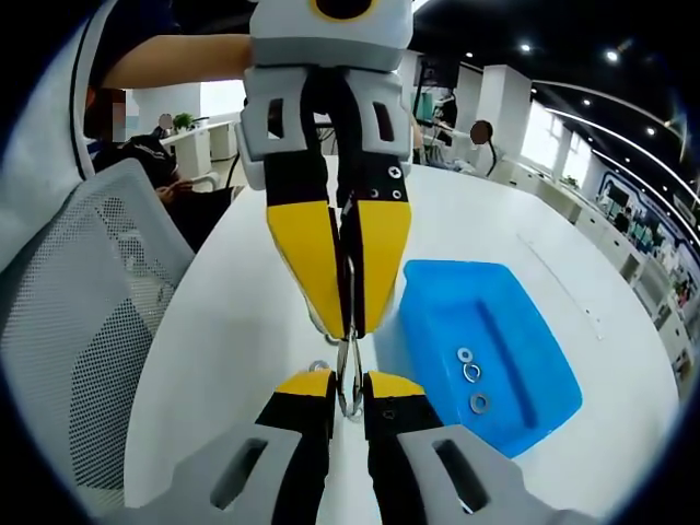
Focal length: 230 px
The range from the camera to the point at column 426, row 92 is 142.1 centimeters.
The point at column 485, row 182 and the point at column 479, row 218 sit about 46.5 centimeters from each other.
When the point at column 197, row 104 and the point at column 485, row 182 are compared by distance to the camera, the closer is the point at column 485, row 182.
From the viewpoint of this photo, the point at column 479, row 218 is 44.0 centimeters away.
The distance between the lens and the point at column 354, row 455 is 11.4 centimeters.
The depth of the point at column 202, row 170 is 259.2 centimeters.
